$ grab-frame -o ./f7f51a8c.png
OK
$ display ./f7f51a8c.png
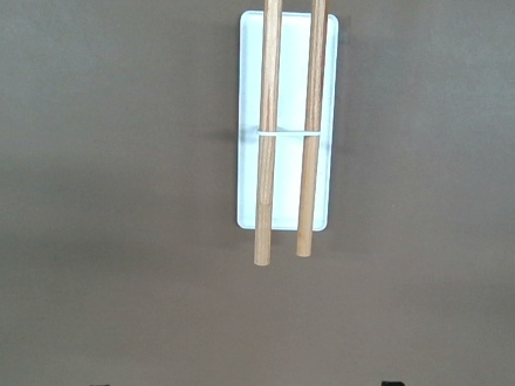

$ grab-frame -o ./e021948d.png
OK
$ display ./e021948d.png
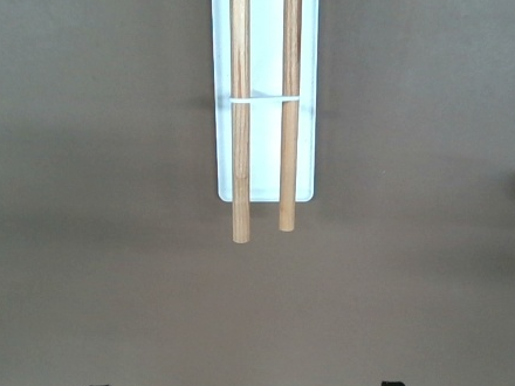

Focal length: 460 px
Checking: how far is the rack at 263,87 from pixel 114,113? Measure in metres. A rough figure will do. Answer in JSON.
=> {"estimate_m": 0.16}
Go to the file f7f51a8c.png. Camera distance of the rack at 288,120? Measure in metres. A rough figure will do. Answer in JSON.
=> {"estimate_m": 0.49}
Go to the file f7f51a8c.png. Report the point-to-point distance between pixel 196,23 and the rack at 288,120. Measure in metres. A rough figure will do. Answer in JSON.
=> {"estimate_m": 0.15}
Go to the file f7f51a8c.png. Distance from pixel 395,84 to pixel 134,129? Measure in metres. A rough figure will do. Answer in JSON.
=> {"estimate_m": 0.30}
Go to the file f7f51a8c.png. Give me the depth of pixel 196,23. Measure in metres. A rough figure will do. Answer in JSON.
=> {"estimate_m": 0.50}
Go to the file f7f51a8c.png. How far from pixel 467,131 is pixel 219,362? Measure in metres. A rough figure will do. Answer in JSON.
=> {"estimate_m": 0.41}
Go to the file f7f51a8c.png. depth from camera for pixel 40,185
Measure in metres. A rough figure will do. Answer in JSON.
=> {"estimate_m": 0.54}
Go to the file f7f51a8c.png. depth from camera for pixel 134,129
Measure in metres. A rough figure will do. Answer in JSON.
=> {"estimate_m": 0.52}
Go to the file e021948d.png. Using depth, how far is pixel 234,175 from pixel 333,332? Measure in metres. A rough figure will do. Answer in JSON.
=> {"estimate_m": 0.28}
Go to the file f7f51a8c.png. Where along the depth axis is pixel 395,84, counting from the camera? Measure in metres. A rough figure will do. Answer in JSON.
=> {"estimate_m": 0.51}
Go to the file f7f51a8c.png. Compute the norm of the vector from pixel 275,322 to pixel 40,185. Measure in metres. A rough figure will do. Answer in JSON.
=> {"estimate_m": 0.32}
